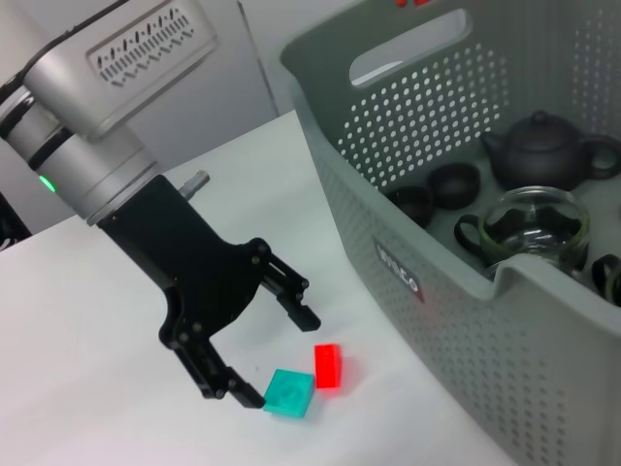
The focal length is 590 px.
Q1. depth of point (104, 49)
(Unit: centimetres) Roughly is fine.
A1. 27

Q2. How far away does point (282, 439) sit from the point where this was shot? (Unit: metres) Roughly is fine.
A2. 0.40

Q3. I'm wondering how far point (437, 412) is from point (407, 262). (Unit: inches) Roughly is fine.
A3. 5

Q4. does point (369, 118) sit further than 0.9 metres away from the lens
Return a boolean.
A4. false

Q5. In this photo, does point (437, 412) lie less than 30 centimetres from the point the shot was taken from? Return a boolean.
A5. false

